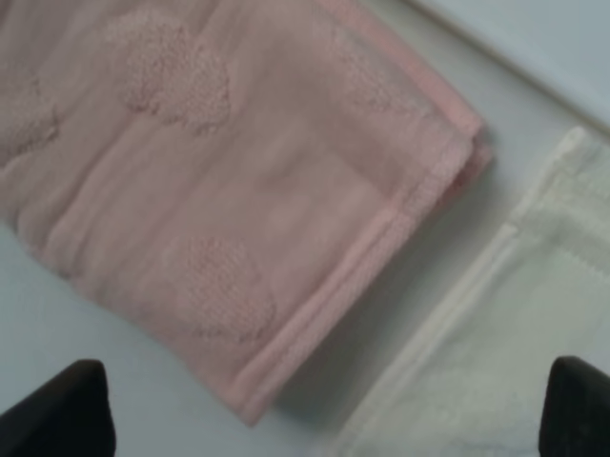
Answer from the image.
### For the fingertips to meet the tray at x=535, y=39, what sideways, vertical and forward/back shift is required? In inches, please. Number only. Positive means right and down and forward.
2.8, -2.4, 3.8

